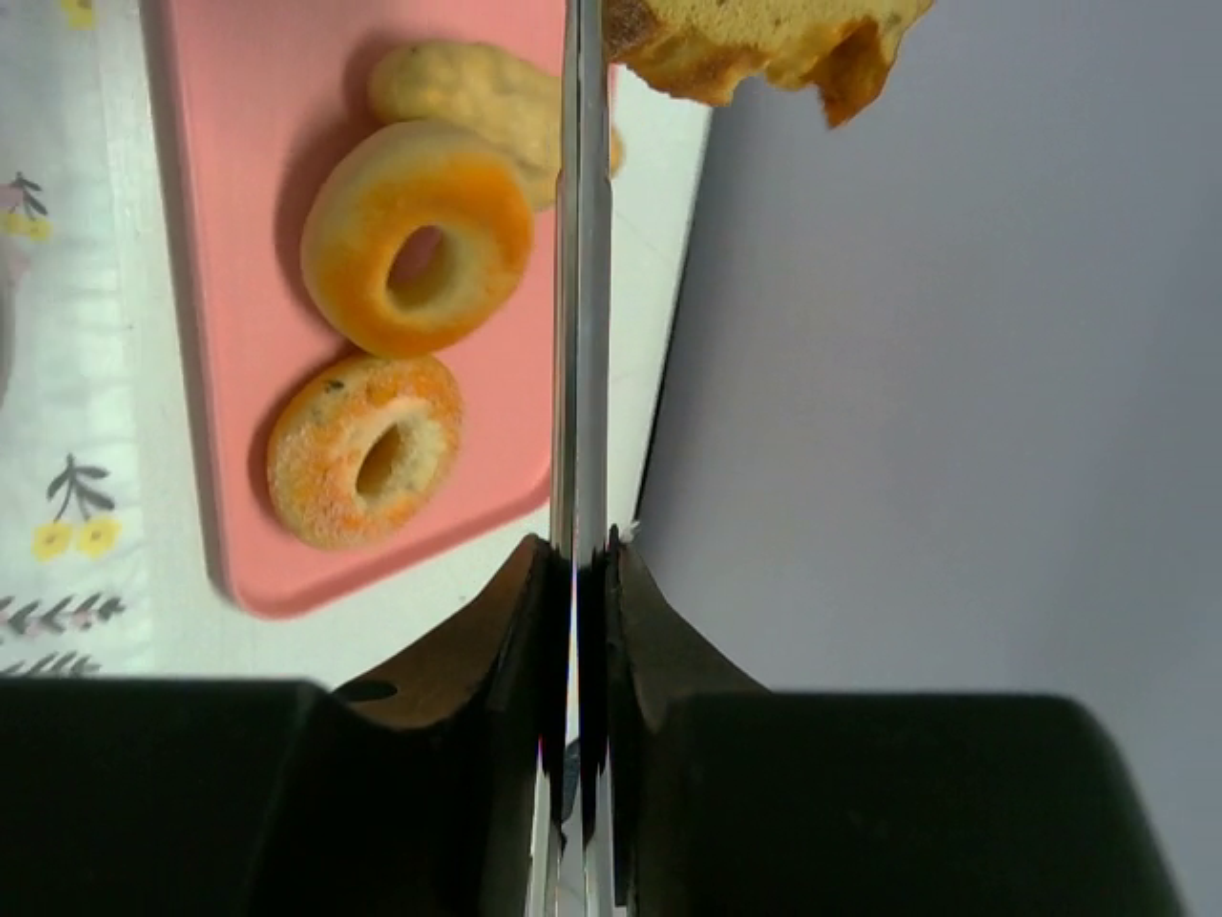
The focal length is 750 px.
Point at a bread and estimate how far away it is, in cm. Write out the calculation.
Pixel: (694, 48)
Opposite edges: (625, 63), (892, 63)
Apparent span = 892 - 625 = 267 px
Real span ≈ 6.5 cm
Depth = focal length × real span / apparent span = 750 × 6.5 / 267 = 18.3 cm
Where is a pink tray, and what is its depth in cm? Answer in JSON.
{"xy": [270, 71], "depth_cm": 26.0}
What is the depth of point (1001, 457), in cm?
43.0
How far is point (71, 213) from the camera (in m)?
0.23
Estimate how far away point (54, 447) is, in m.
0.25
